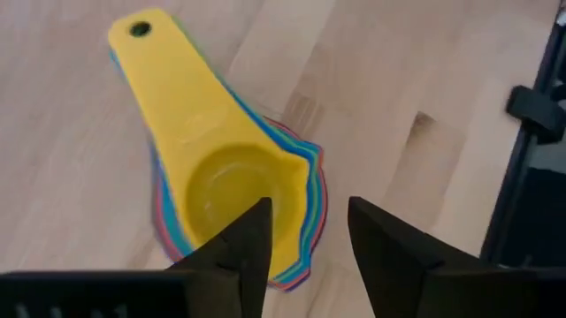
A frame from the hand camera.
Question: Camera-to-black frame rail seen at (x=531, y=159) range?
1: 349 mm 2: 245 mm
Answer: 2

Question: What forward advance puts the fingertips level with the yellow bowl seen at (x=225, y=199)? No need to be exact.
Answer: 22 mm.

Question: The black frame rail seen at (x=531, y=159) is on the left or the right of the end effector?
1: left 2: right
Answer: 2

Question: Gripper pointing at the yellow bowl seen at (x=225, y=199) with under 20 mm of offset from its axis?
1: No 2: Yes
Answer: 1

